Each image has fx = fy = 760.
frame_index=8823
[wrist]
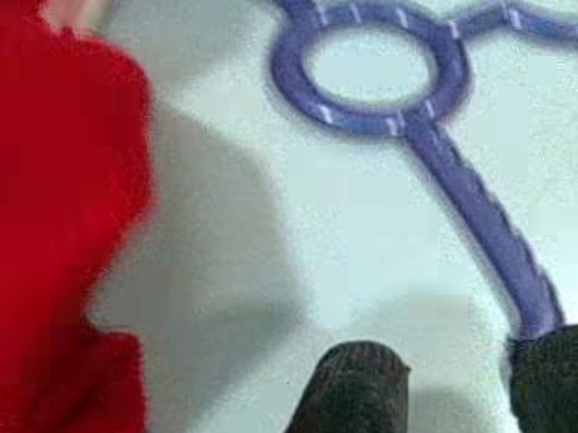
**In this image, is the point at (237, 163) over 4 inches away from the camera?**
yes

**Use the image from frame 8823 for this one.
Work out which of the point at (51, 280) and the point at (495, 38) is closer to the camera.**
the point at (51, 280)

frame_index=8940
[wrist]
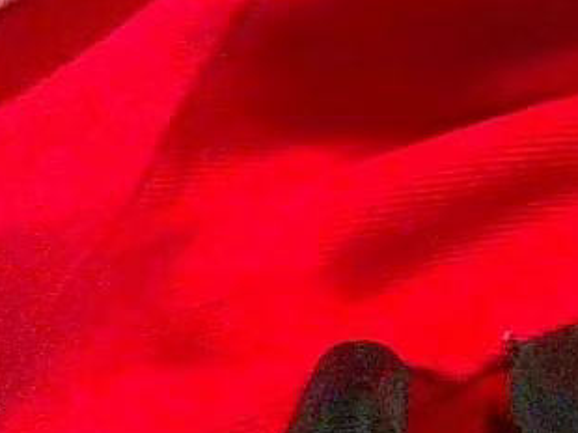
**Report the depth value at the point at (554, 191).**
4.1 inches

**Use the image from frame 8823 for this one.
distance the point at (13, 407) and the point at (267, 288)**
2.1 inches

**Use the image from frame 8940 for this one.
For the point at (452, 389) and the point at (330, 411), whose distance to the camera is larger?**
the point at (452, 389)

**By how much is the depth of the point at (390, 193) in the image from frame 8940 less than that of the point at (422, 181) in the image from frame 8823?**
1.9 inches

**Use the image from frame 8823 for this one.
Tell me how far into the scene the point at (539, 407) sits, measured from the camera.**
3.5 inches

